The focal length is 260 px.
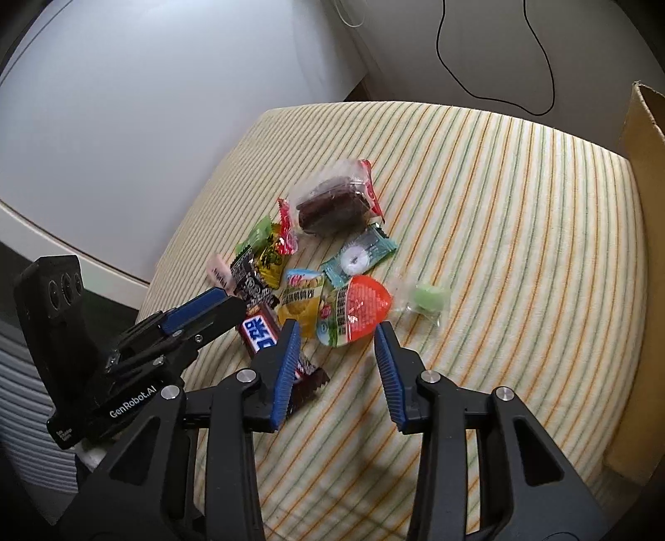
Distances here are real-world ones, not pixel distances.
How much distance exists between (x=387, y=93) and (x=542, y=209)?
55.9cm

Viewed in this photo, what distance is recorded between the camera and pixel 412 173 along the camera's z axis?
0.162m

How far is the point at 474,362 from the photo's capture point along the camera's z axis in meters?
0.105

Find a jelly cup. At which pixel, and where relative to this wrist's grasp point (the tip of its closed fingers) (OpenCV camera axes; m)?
(358, 309), offset (0.011, -0.013, -0.005)

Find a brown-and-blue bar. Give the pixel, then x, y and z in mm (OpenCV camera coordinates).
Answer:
(261, 329), at (-43, 40, 145)

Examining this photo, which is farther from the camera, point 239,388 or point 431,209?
point 431,209

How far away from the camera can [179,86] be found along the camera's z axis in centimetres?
23.6

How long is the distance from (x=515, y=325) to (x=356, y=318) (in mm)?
82

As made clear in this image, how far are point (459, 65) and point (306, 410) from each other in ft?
1.848

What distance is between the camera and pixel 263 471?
0.392 feet

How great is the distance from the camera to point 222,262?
208 millimetres

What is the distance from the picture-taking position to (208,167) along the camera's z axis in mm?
325

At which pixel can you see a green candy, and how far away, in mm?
(427, 299), 127 mm

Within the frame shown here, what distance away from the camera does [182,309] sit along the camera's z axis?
0.163 m

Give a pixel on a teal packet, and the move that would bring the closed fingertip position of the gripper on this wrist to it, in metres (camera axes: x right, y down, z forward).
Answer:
[358,258], offset (0.013, -0.039, 0.022)

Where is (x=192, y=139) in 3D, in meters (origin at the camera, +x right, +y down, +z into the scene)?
(-0.198, -0.172, 0.289)

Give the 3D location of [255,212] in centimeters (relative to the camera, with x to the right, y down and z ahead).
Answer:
(-7.1, -4.5, 22.0)

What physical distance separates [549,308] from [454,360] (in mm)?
59

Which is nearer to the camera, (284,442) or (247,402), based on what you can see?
(247,402)

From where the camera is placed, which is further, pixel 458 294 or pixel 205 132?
pixel 205 132

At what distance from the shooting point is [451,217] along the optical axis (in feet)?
0.454
